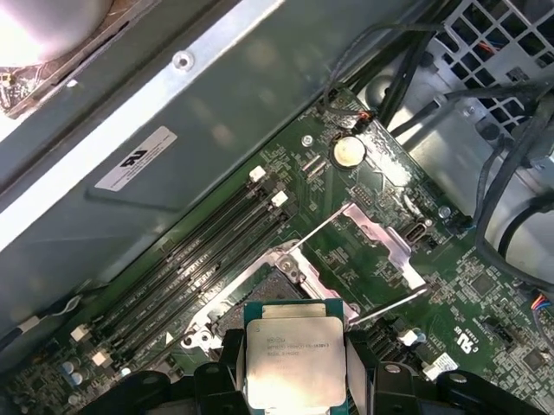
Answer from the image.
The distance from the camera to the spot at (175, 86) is 8 centimeters.
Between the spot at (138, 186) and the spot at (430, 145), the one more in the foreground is the spot at (138, 186).
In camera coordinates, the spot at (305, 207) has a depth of 23 centimeters.
